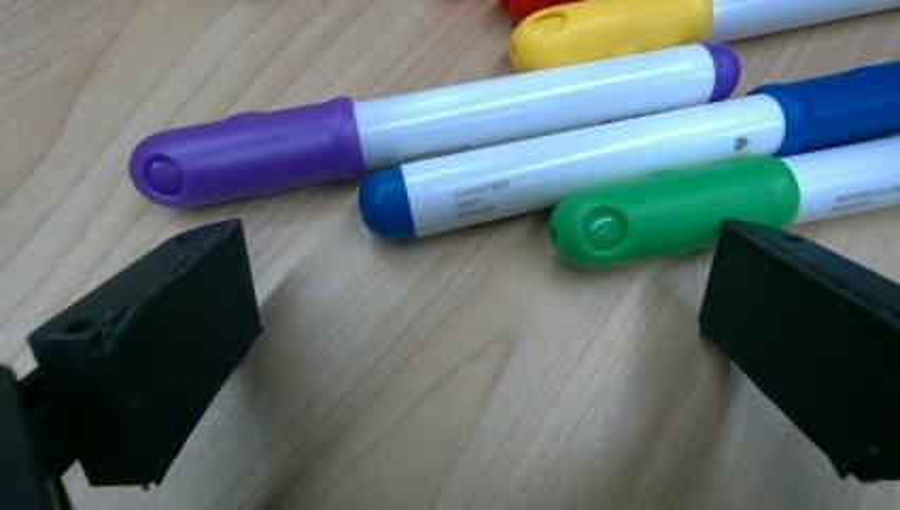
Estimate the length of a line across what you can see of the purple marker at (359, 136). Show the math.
Actual size ≈ 13.3 cm
Edge pixels: (130, 174), (738, 76)
Size in pixels = √((738 - 130)² + (174 - 76)²) = 616 px
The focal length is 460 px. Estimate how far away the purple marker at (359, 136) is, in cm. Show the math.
Distance = focal length · actual size / size in pixels = 460 · 13.3 / 616 = 9.9 cm
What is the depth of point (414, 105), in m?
0.098
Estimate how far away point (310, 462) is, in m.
0.086
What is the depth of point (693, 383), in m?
0.092
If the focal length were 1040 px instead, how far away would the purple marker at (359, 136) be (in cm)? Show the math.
Distance = focal length · actual size / size in pixels = 1040 · 13.3 / 616 = 22.5 cm
